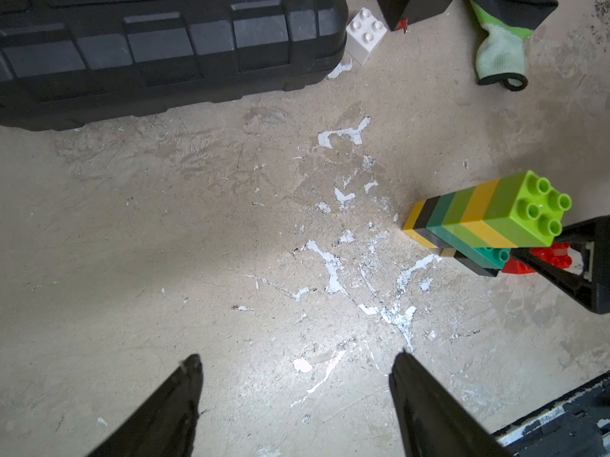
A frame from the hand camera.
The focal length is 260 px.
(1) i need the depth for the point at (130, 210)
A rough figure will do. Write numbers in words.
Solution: Nine inches.
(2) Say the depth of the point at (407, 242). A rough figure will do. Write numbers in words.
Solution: Ten inches.
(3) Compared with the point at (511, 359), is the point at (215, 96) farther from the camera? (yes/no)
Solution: No.
